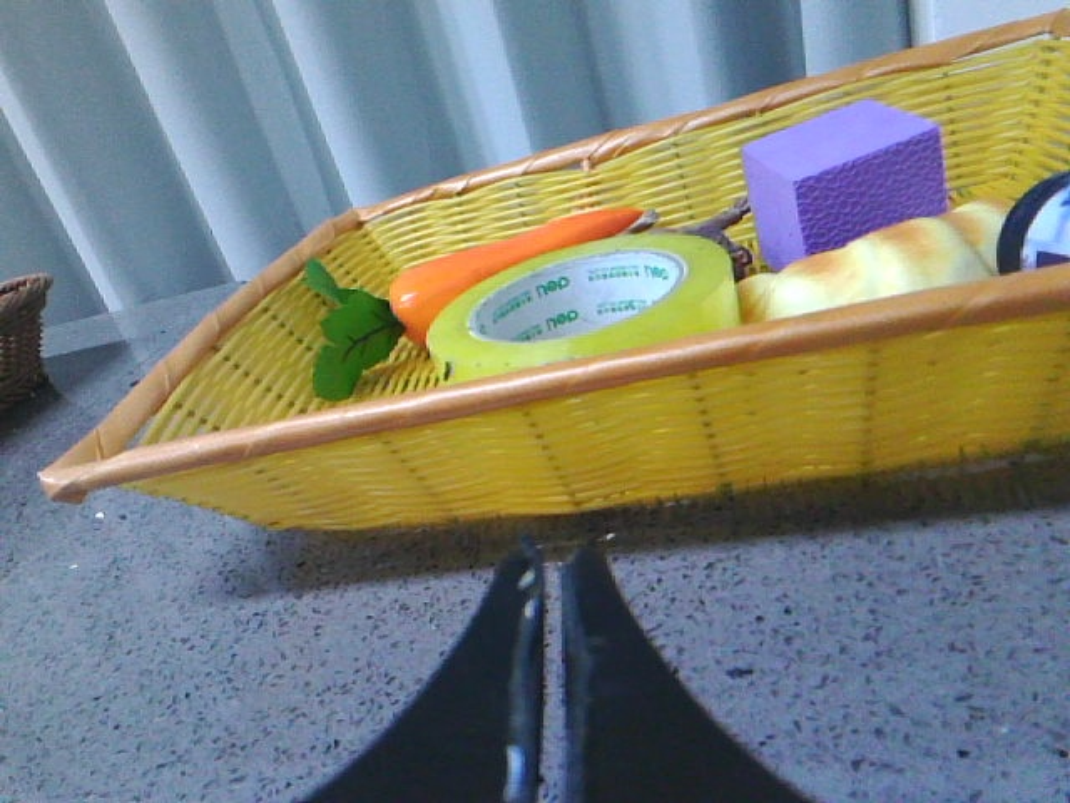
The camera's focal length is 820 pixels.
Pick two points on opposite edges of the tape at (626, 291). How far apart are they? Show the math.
True span: about 11.0 cm
Edges: (429, 333), (731, 269)
Apparent span = sqrt((731 - 429)^2 + (333 - 269)^2) = 309 px
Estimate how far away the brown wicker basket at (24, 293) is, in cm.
56.9
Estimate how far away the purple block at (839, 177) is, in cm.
32.7
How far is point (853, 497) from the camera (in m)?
0.243
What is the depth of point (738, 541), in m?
0.241
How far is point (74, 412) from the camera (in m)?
0.525
